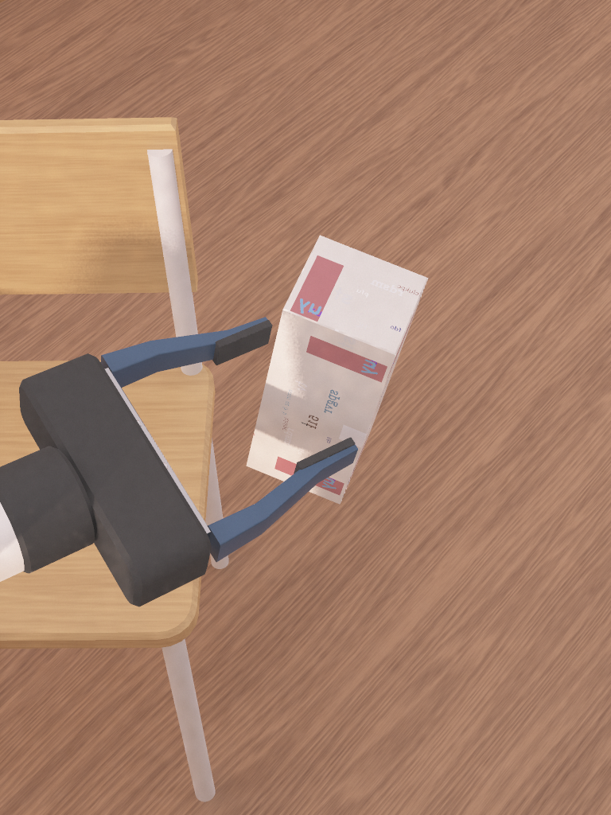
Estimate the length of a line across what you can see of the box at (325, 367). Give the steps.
Physical size ≈ 7.4 cm
Opposite edges: (274, 348), (385, 390)
Apparent size = √((385 − 274)² + (390 − 348)²) = 119 px
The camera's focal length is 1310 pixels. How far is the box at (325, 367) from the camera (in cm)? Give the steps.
Depth = focal length × physical size / apparent size = 1310 × 7.4 / 119 = 81.5 cm
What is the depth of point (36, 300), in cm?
244.5
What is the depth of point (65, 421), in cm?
79.7
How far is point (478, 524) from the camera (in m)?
2.090
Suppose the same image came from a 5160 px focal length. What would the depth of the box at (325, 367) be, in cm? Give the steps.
Depth = focal length × physical size / apparent size = 5160 × 7.4 / 119 = 320.9 cm
